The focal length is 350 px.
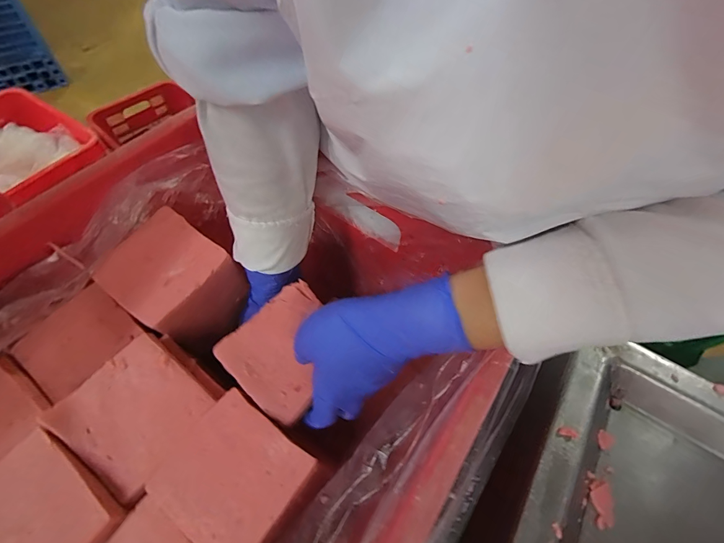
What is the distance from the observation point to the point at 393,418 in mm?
267

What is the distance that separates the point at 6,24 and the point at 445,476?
2.590m

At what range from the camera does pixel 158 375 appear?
278mm

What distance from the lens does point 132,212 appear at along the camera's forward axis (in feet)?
1.069

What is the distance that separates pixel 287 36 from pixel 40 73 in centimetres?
249.7

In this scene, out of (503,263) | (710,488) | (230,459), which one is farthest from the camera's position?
(710,488)

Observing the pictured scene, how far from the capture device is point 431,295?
0.199m

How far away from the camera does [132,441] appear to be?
262mm

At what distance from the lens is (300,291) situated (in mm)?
322

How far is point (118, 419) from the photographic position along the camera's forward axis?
26.5 centimetres

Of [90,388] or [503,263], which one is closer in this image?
[503,263]

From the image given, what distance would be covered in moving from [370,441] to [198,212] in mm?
320

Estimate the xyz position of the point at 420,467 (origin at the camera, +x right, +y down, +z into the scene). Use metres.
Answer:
(0.033, 0.112, 0.199)

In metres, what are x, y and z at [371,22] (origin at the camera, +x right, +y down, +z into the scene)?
(0.003, -0.089, 0.125)

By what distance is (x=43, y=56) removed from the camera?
5.951ft

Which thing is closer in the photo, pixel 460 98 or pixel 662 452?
pixel 460 98

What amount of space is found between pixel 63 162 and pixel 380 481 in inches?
42.26

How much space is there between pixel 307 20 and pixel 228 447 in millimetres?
269

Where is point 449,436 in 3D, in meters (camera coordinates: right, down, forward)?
(0.051, 0.097, 0.205)

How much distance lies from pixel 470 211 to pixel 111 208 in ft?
1.012

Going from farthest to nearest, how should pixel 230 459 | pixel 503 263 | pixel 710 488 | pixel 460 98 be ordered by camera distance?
pixel 710 488, pixel 230 459, pixel 503 263, pixel 460 98

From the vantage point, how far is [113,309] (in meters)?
0.315

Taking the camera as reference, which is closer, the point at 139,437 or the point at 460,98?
the point at 460,98
